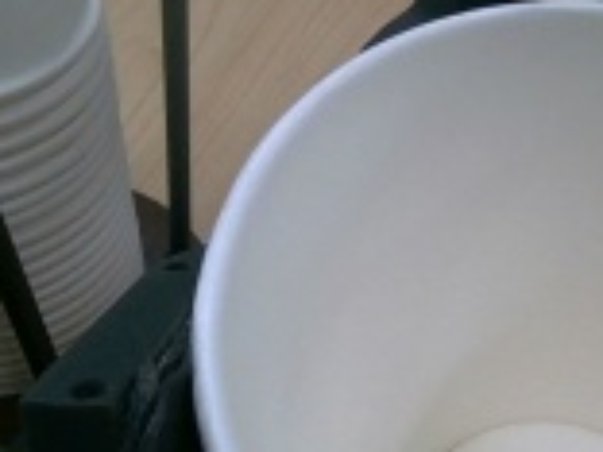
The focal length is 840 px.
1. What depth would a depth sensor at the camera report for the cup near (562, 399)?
Approximately 14.3 cm.
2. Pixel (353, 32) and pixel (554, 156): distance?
Approximately 30.9 cm.
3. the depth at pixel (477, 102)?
Approximately 9.7 cm.
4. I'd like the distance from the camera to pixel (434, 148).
Approximately 9.9 cm.
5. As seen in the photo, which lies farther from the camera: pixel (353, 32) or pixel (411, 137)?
Pixel (353, 32).
